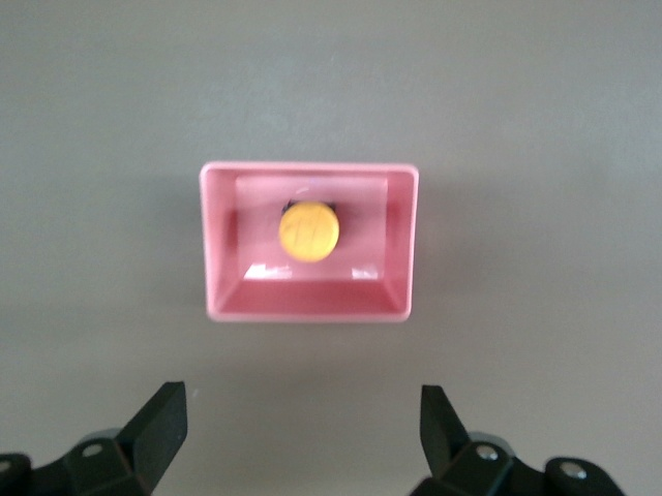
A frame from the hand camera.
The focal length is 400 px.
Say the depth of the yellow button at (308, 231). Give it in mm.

About 259mm

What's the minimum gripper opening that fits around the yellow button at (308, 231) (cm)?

About 3.8cm

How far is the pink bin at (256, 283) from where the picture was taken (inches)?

About 13.8in

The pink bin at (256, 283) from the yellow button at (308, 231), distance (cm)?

About 11.2cm

